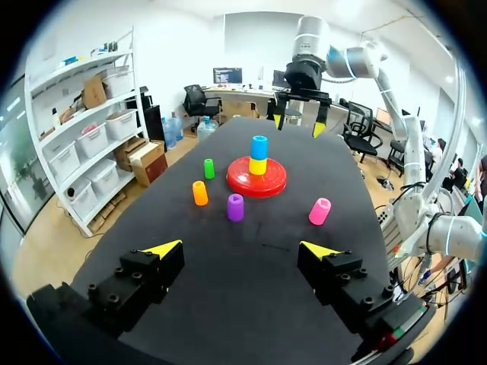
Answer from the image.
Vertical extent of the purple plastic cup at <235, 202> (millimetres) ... 49
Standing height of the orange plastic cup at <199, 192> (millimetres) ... 53
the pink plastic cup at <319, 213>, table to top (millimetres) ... 53
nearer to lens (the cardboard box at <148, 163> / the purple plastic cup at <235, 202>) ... purple plastic cup
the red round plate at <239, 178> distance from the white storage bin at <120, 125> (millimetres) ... 1433
